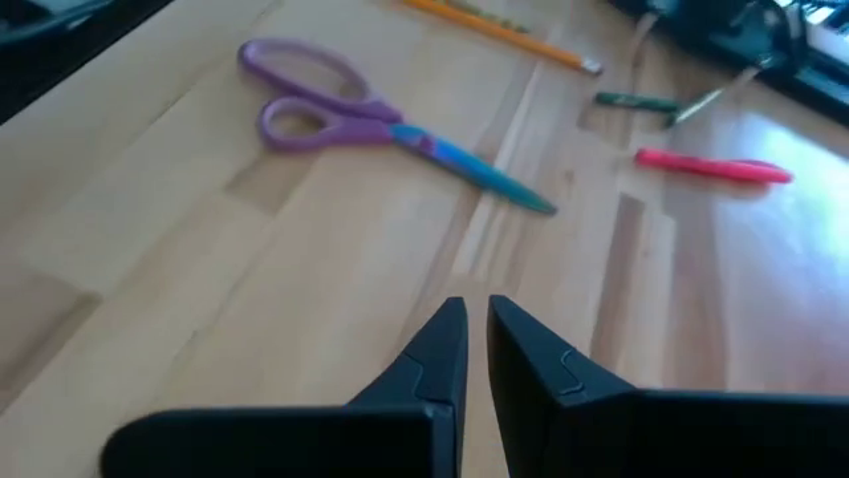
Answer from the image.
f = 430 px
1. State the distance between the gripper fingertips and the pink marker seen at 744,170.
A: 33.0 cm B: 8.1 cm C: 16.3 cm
A
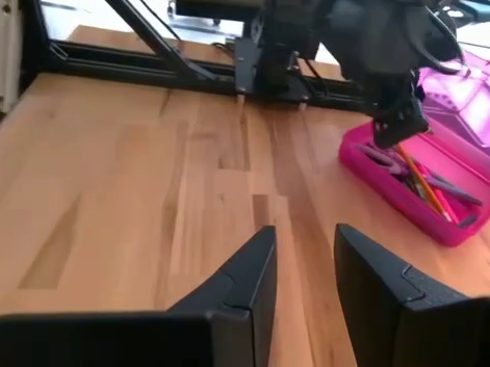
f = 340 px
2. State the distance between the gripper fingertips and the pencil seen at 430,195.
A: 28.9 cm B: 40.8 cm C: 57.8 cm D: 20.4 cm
B
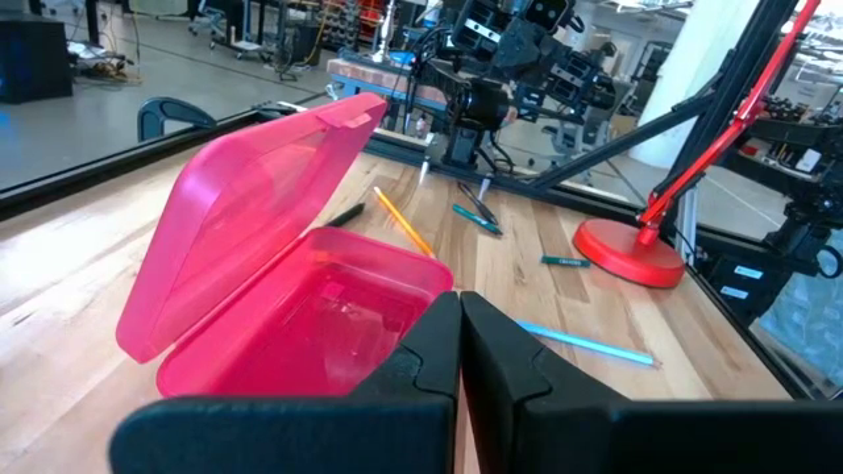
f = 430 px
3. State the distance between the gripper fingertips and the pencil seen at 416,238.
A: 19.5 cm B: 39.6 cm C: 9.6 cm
B
